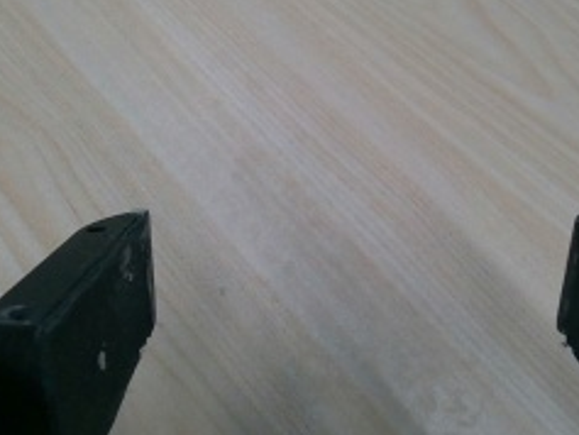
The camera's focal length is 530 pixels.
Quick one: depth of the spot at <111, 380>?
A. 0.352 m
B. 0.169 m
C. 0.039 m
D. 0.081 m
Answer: D
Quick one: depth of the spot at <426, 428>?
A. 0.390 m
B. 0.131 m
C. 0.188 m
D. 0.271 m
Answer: B
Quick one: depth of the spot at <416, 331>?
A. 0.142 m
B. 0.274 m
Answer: A
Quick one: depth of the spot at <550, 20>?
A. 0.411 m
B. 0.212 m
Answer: B
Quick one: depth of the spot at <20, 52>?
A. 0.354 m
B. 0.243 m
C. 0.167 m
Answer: C
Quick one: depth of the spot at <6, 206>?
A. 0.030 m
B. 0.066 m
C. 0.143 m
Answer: C
